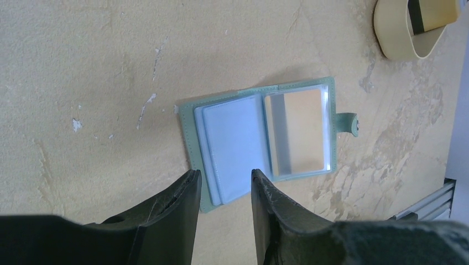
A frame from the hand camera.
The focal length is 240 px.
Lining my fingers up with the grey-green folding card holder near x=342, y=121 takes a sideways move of 0.117 metres right.
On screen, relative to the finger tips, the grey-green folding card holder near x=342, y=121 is higher.
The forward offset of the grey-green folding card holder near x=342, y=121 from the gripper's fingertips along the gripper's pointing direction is 0.096 metres.
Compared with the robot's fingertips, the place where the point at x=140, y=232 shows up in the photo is lower.
